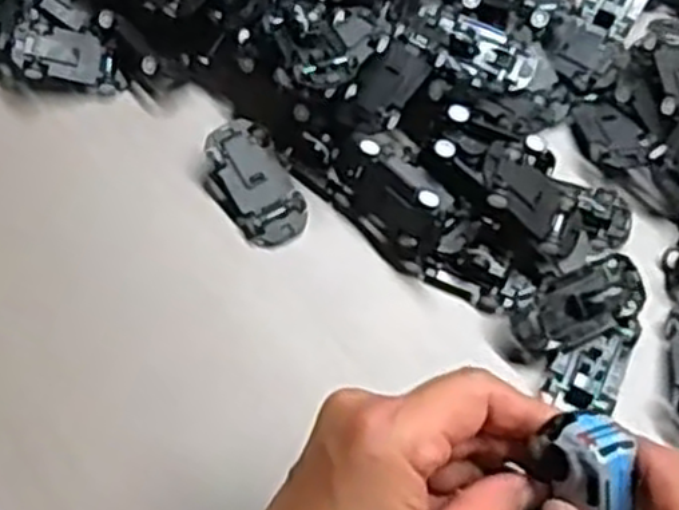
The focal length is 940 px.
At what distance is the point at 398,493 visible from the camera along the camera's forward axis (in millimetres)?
308

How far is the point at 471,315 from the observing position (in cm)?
45.8

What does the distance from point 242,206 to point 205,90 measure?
3.18 inches

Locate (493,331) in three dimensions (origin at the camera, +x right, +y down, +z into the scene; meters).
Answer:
(0.071, 0.034, 0.454)

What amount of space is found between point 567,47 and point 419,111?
0.346 feet

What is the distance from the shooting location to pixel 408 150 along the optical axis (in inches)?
18.80

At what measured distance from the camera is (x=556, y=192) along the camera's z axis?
45.5cm

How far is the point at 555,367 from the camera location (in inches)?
17.55

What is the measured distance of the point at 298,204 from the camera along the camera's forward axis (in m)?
0.470

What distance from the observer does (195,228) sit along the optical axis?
469 mm

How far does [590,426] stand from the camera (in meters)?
0.342

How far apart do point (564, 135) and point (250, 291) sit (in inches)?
7.36

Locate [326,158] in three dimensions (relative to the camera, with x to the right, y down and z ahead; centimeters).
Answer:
(-0.8, -4.9, 47.4)

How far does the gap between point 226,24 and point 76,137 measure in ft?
0.326

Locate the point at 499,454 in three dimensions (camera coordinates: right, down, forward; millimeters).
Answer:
(57, 72, 358)

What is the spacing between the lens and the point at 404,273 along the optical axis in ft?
1.520
